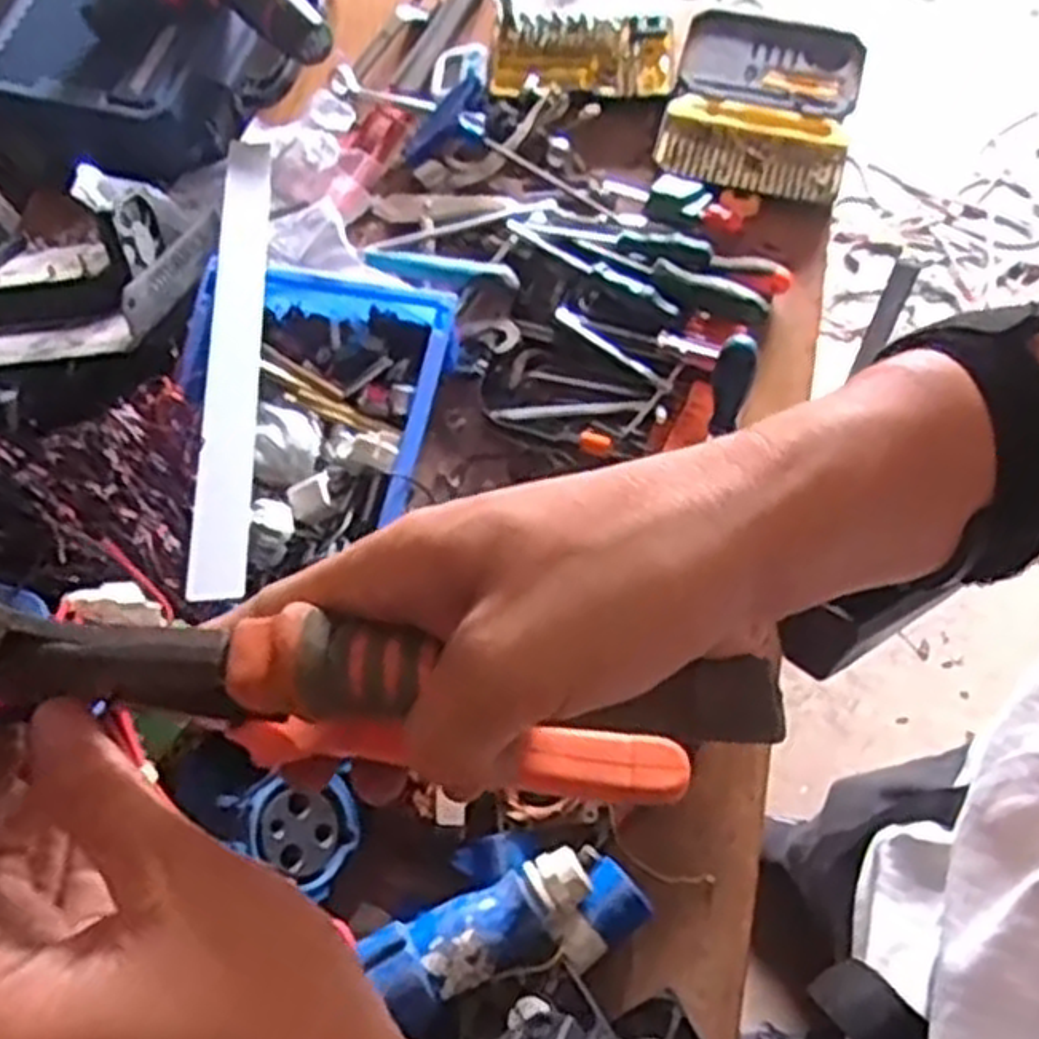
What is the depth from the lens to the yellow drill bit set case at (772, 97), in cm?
108.3
